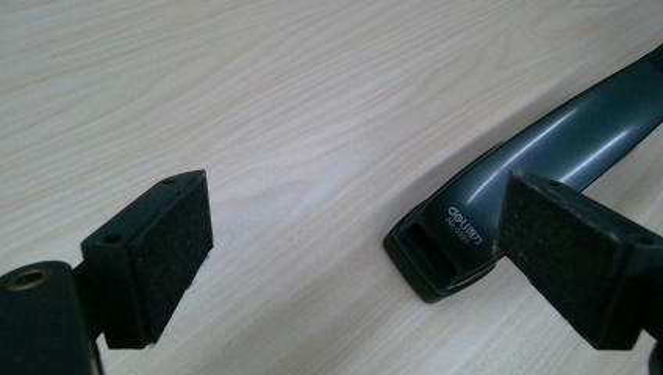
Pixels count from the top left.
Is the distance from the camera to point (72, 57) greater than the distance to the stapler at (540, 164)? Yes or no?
Yes.
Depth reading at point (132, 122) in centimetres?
22.1cm.
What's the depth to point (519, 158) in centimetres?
18.0cm.
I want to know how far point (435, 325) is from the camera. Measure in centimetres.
18.2cm.
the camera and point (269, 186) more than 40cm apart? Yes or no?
No.
